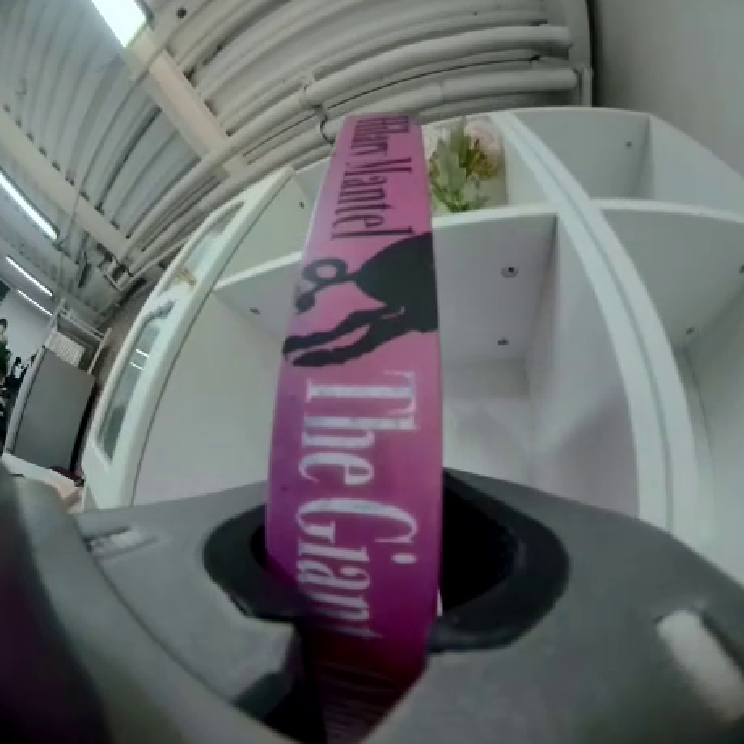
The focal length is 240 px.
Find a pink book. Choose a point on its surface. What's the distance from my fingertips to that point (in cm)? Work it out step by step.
Where the fingertips would meet: pixel (373, 456), depth ≈ 10.7 cm
Pink book: pixel (355, 463), depth ≈ 5.5 cm
Forward = object depth − fingertip depth = 5.5 − 10.7 = -5.2 cm
Right of the fingertips ≈ -0.1 cm
Down from the fingertips ≈ -2.3 cm
Total distance = √(forward² + right² + down²) = √((-5.2)² + (-0.1)² + (-2.3)²) = 5.7 cm
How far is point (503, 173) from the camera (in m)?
0.324
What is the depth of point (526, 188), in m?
0.228
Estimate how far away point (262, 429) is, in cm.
34.8
